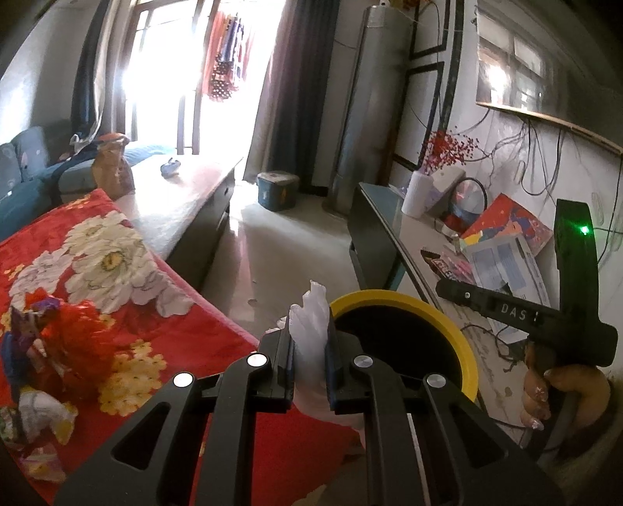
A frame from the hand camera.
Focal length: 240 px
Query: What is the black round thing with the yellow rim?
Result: A trash bin
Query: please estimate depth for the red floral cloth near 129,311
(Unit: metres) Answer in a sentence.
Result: I'd estimate 0.21 m.
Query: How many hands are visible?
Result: There is one hand visible.
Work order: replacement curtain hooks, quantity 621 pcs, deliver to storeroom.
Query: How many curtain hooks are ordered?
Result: 621 pcs
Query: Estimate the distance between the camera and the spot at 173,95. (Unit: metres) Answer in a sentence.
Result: It's roughly 1.72 m from the lens.
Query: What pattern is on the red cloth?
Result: Floral
